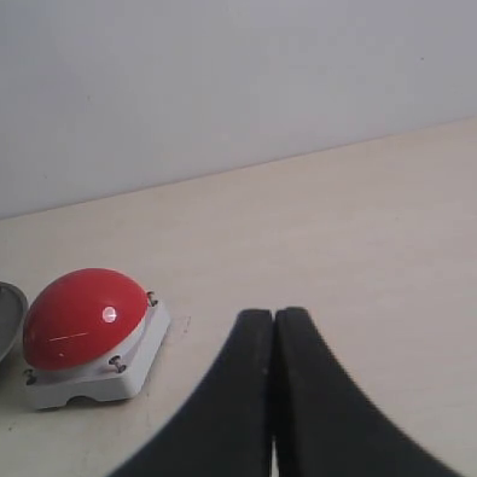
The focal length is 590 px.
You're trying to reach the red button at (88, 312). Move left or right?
left

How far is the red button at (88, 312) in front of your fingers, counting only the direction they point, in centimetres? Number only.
25.0

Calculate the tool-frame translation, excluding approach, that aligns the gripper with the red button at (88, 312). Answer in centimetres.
left by 12.0 / down by 14.7

